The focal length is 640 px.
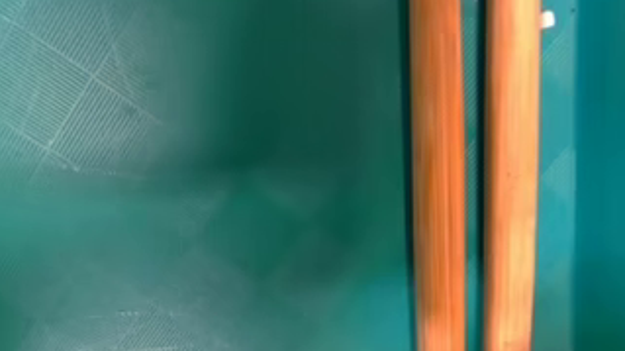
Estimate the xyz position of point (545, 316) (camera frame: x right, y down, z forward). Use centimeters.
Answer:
(3.9, 2.4, 11.1)

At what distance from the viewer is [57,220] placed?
9.6 cm

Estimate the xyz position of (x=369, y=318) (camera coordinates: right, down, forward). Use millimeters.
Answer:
(9, 24, 107)

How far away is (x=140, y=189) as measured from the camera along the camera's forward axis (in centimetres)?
9.6

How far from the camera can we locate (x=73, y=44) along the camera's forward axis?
89 millimetres

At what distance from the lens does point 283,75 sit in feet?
0.311

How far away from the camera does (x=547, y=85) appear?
0.100 metres

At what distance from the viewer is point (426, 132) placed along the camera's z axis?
0.097 meters

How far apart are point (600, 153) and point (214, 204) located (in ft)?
0.192

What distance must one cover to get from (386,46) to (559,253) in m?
0.045

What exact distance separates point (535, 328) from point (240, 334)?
0.165 feet

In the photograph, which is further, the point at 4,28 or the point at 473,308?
the point at 473,308

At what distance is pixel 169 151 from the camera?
0.312 feet

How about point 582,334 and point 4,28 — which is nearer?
point 4,28

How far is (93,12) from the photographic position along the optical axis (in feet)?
0.291

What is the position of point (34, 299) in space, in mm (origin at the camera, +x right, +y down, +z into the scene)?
(-46, 20, 98)

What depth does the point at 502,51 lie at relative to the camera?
0.310ft

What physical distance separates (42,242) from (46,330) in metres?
0.016

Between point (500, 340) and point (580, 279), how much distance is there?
17 millimetres

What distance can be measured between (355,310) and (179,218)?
0.033m
